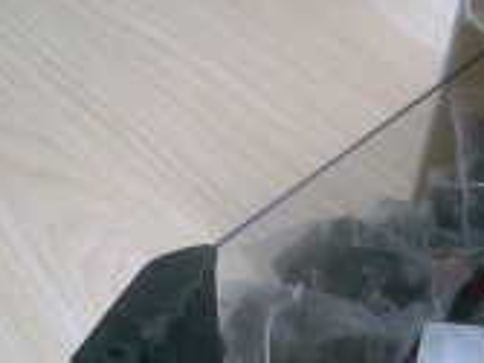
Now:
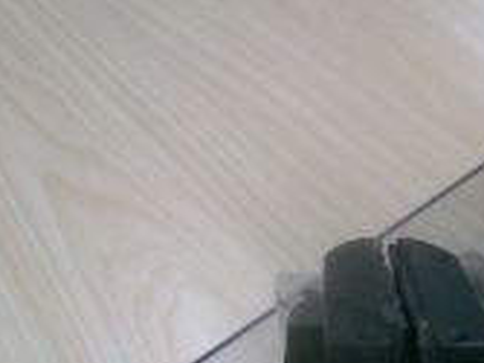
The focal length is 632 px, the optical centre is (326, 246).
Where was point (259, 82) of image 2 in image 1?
[192, 60]
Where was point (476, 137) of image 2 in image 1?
[399, 105]
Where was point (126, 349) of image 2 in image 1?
[76, 309]
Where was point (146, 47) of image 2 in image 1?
[79, 29]
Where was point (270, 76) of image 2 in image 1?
[203, 54]
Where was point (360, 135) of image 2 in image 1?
[291, 105]
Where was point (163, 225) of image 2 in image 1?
[106, 194]
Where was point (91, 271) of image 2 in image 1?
[38, 240]
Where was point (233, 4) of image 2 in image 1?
out of view
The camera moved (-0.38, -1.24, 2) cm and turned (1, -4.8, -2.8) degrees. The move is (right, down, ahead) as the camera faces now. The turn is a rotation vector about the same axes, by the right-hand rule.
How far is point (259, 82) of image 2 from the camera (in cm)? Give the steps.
In image 1: (192, 60)
Lens distortion: small
With the camera's turn undone = (192, 60) rotated by (-1, 4.8, 2.8) degrees = (256, 69)
Shift in y = 69 - 82 = -13 px
Pixels from centre = 69 - 246 = -177 px
Depth = (focal length × move down - pixels from centre × move ahead) / shift = (632 × (-1.24) - (-177) × 2) / (-13) = (-783.68 - (-354)) / (-13) = -429.68 / (-13) = 33.1 cm
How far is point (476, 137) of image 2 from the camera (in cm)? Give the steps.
In image 1: (399, 105)
Lens distortion: small
With the camera's turn undone = (399, 105) rotated by (-1, 4.8, 2.8) degrees = (460, 120)
Shift in y = 120 - 137 = -17 px
Pixels from centre = 120 - 246 = -126 px
Depth = (focal length × move down - pixels from centre × move ahead) / shift = (632 × (-1.24) - (-126) × 2) / (-17) = (-783.68 - (-252)) / (-17) = -531.68 / (-17) = 31.3 cm
